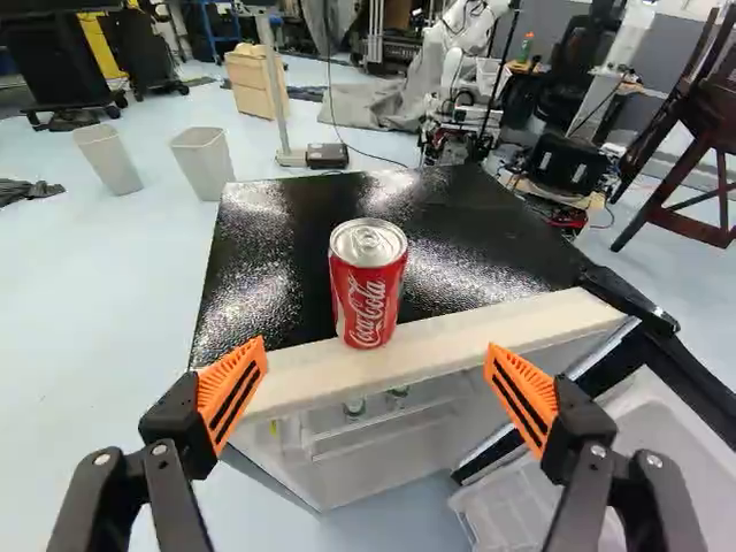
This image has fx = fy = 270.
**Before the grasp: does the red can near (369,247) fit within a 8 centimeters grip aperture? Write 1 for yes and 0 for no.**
1

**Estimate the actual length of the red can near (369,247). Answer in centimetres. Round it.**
11 centimeters.

